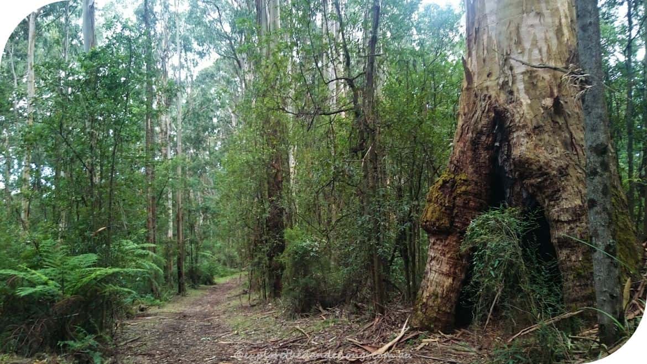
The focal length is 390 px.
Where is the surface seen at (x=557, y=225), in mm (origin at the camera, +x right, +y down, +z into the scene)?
(2064, 388, 3438)

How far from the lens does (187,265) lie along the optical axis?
1677 centimetres

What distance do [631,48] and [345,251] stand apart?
14.0 feet

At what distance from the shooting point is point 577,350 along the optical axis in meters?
2.83

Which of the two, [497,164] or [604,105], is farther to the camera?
[497,164]

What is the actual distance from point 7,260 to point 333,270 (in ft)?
15.0

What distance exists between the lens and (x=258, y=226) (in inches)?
378

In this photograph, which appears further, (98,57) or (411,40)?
(411,40)

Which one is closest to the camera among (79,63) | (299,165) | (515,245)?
(515,245)

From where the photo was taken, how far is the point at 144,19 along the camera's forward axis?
23.0 ft

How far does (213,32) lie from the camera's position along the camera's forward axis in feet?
53.2

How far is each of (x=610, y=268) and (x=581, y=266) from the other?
543mm

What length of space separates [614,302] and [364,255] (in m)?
3.24

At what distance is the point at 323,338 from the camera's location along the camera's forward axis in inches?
203

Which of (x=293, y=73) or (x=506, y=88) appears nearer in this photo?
(x=506, y=88)

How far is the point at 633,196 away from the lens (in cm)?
336

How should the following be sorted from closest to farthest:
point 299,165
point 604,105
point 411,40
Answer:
point 604,105, point 411,40, point 299,165

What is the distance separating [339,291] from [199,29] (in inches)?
565

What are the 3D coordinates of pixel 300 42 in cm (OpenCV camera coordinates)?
(-35, -211, 591)

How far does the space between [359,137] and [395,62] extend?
1.26 metres

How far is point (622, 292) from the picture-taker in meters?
2.90

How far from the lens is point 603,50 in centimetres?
298

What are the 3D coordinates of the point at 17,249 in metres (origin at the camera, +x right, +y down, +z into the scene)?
(-3.20, 0.70, 4.08)
